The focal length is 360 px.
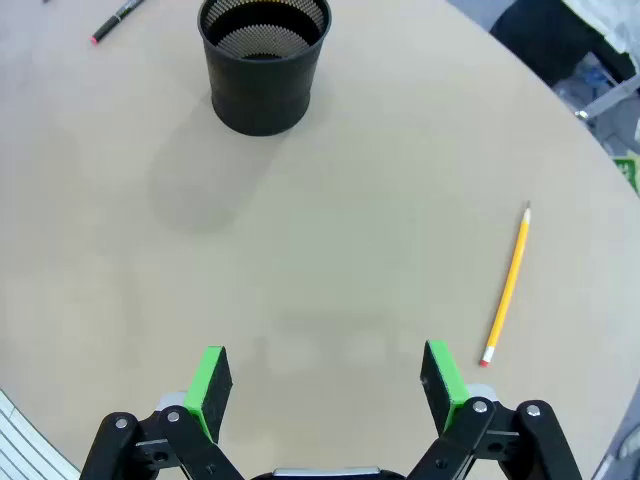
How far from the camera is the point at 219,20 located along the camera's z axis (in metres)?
0.210

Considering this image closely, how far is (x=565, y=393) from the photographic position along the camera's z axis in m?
0.289

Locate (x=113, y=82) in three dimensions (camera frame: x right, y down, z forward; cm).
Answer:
(-18.5, -14.9, 26.5)

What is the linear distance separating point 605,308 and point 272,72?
40.3 cm

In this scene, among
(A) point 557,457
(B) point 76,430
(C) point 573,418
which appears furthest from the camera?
(C) point 573,418

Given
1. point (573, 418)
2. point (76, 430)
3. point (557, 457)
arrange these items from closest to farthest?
point (557, 457), point (76, 430), point (573, 418)

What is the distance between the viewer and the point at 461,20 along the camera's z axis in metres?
0.335

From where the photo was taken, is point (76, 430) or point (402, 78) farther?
point (402, 78)

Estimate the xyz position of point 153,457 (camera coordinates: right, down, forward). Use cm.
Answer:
(-4.9, 6.1, 8.6)

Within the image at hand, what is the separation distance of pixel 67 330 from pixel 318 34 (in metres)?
0.287

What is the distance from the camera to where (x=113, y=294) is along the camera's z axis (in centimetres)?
24.2

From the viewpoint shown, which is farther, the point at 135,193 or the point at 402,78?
the point at 402,78

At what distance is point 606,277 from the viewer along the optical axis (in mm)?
317

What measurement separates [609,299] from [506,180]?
194 millimetres

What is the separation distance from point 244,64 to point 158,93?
0.132 m

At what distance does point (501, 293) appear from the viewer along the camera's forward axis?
0.291 m

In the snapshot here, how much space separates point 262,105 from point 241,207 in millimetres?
77

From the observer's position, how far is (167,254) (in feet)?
0.832

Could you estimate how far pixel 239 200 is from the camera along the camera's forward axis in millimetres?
268

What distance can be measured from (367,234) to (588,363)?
0.931 ft

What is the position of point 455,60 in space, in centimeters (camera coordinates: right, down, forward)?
(14.0, -19.5, 32.2)

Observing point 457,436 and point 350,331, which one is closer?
point 457,436

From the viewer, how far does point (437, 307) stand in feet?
0.917
